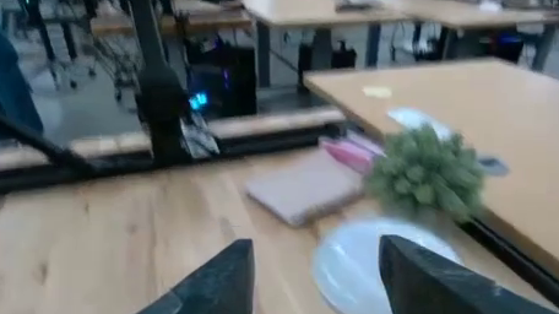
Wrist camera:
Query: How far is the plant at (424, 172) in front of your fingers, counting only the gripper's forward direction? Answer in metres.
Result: Roughly 0.344 m.
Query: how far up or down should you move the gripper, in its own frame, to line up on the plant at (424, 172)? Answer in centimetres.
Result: You'd move 8.4 cm down.
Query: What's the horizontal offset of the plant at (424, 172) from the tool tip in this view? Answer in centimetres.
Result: Close to 15.8 cm to the right.
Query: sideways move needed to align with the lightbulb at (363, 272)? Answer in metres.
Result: From here, 0.039 m to the right.
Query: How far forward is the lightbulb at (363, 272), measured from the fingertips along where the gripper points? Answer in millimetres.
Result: Estimated 106 mm.
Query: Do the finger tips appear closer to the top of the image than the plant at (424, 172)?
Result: No.
